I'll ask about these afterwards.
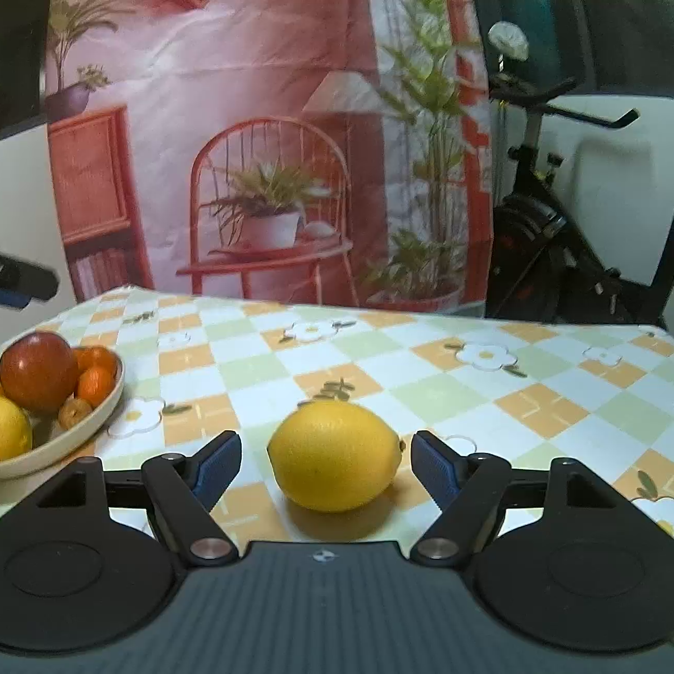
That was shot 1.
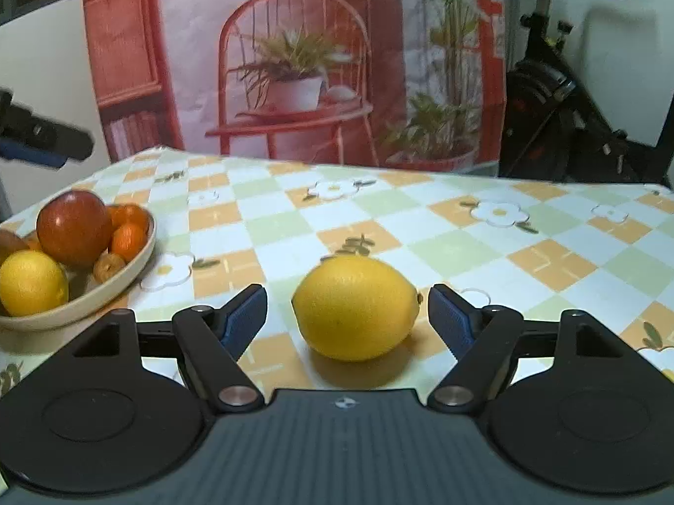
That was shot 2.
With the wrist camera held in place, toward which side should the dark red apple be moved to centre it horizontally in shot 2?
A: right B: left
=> A: right
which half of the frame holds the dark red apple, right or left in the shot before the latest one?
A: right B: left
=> B: left
